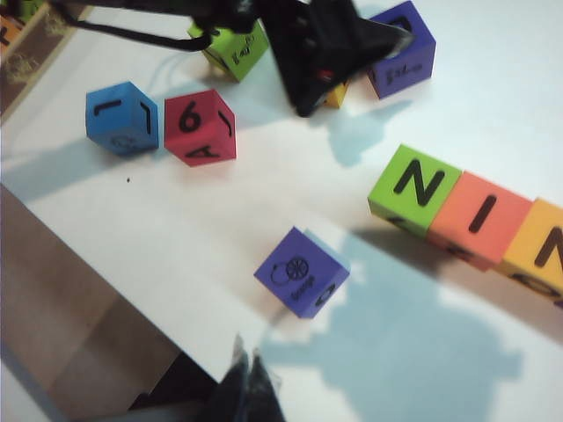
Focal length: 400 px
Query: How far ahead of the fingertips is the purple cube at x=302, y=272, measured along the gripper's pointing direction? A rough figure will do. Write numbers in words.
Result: Eighteen centimetres.
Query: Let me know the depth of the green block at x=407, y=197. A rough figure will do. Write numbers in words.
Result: Thirty-one centimetres.
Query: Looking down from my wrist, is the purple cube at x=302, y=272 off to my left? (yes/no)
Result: No.
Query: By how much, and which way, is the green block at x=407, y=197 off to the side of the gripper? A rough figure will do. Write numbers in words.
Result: Ten centimetres right.
